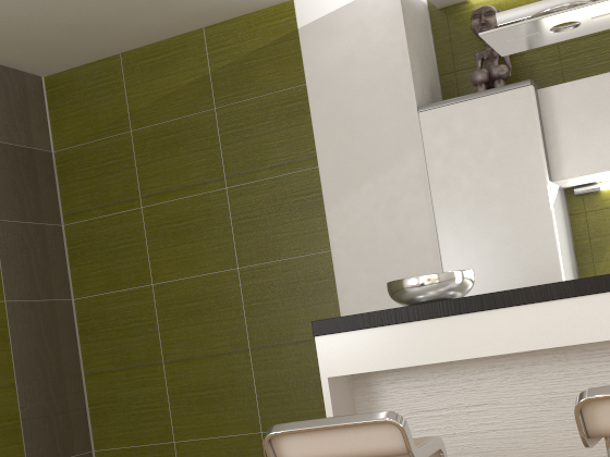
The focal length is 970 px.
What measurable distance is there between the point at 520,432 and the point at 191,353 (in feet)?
7.45

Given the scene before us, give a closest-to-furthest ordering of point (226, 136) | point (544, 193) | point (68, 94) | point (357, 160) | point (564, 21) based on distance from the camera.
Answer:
point (564, 21) → point (544, 193) → point (357, 160) → point (226, 136) → point (68, 94)

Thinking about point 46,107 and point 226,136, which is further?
point 46,107

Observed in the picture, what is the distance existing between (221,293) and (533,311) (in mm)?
2297

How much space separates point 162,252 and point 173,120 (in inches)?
27.4

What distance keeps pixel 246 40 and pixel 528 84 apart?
4.78ft

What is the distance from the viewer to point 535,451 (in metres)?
3.11

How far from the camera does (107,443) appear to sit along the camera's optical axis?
5.19 meters

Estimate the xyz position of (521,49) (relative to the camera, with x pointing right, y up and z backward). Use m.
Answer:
(0.77, 0.63, -3.47)

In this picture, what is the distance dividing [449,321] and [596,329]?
1.49ft

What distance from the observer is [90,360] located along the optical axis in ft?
17.2

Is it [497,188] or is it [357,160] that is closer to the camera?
[497,188]

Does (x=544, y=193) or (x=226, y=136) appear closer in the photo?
(x=544, y=193)

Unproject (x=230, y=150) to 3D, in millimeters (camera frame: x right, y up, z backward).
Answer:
(-378, 393, -4954)

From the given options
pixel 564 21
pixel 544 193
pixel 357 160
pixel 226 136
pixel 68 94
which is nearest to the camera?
pixel 564 21

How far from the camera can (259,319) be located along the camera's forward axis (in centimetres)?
484

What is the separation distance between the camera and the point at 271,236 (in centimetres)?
483

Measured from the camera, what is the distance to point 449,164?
14.7 ft

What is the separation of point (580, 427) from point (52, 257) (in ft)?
11.9

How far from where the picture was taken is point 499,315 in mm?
2979

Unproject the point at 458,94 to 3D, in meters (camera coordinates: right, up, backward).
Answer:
(0.78, 0.68, -4.96)

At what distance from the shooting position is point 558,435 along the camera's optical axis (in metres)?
3.08

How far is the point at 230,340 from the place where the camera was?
4.90 m
